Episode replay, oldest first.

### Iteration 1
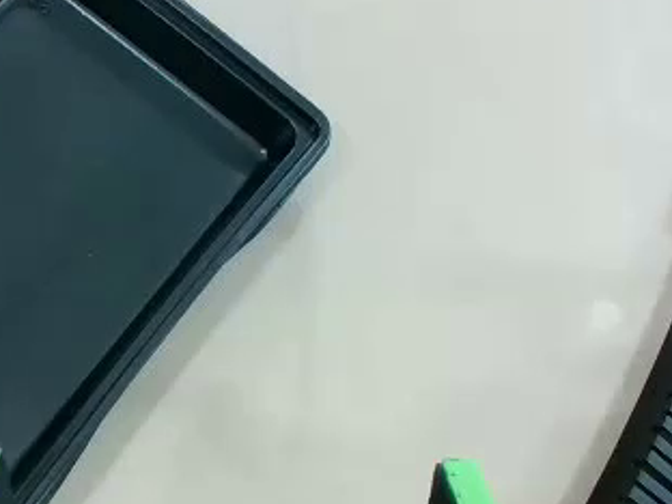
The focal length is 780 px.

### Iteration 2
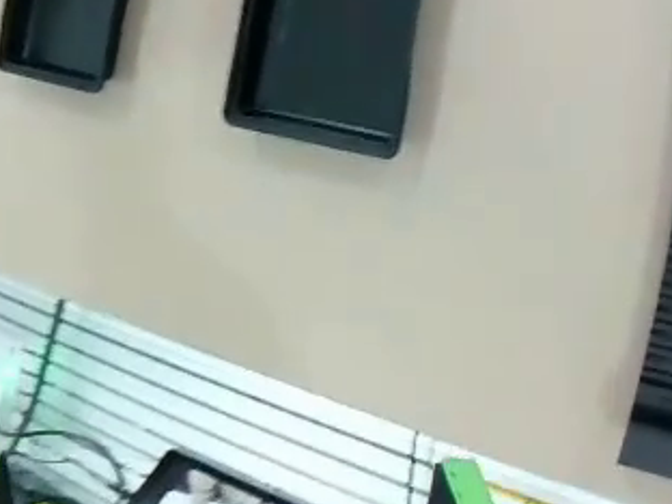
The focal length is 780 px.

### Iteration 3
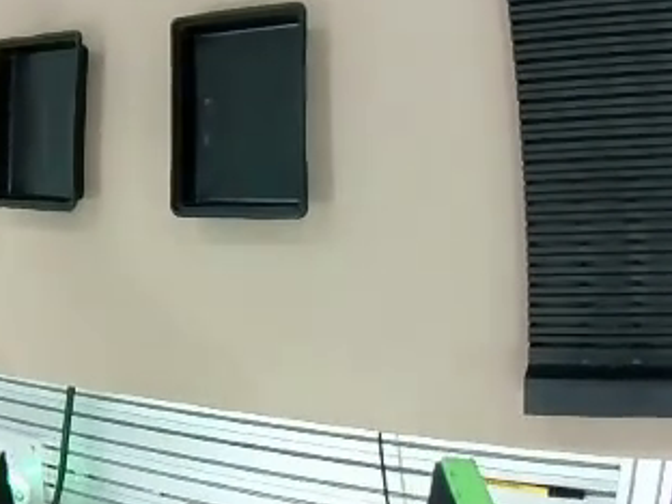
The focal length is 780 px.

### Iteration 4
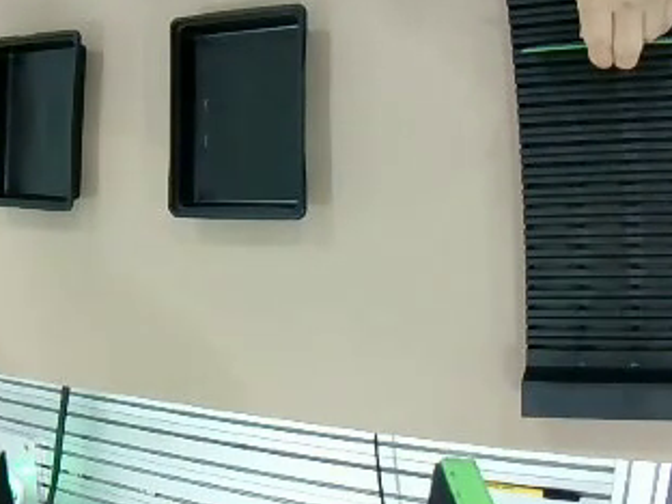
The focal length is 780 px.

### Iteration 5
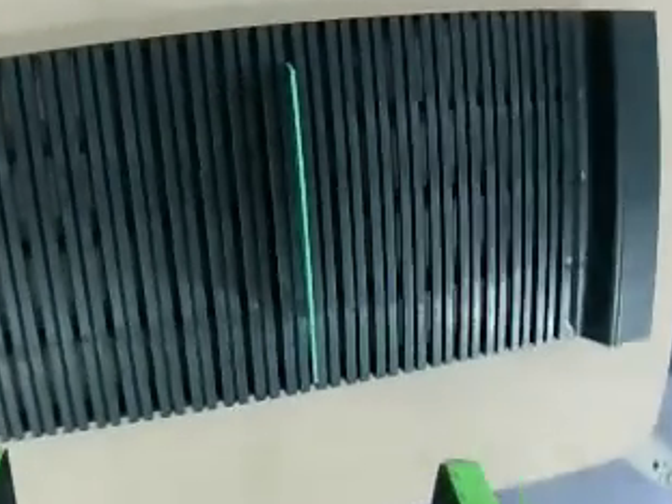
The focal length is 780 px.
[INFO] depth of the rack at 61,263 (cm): 32.7
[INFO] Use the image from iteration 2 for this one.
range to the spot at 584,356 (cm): 50.9
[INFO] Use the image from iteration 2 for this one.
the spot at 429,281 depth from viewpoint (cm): 54.8
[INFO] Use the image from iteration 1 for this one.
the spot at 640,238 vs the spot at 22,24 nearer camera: spot at 22,24
